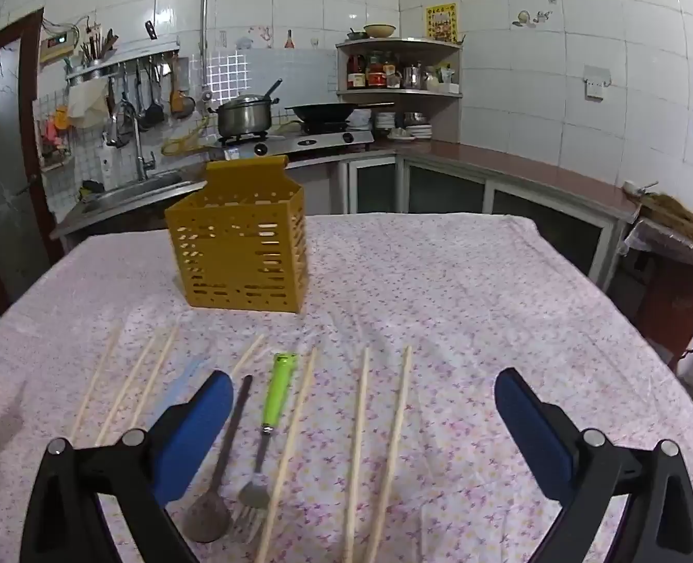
* **farther one between the spot at pixel <543, 469> and the spot at pixel <557, 376>:** the spot at pixel <557, 376>
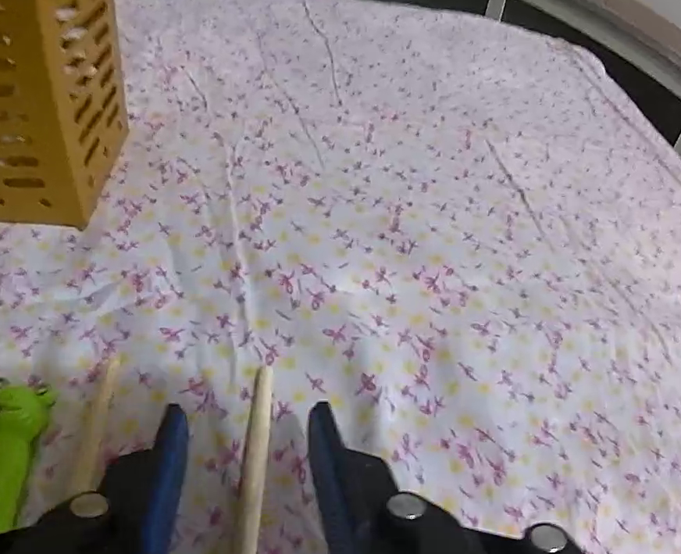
* **farther one between the spot at pixel <608, 174> and the spot at pixel <562, 234>:** the spot at pixel <608, 174>
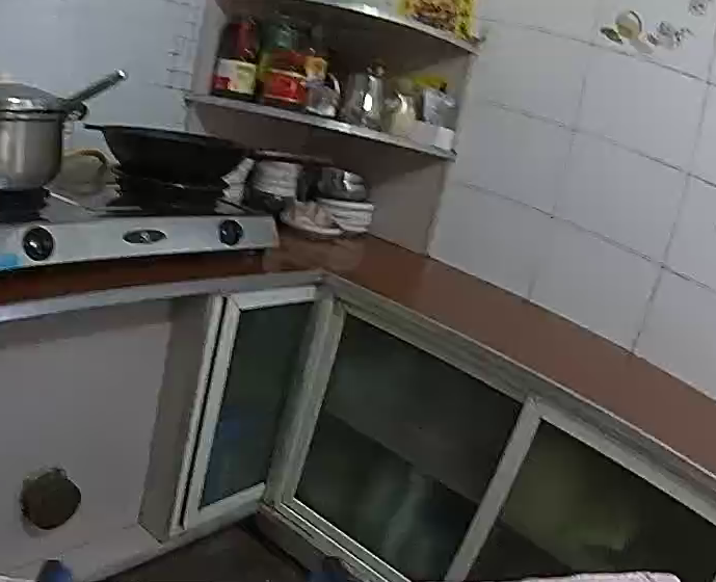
* **farther one between the spot at pixel <169, 539> and the spot at pixel <530, 139>:** the spot at pixel <530, 139>
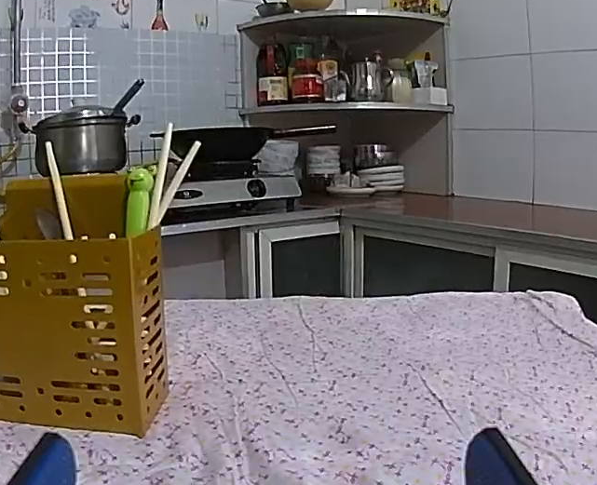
* **farther one between the spot at pixel <333, 82> and the spot at pixel <16, 352>:** the spot at pixel <333, 82>
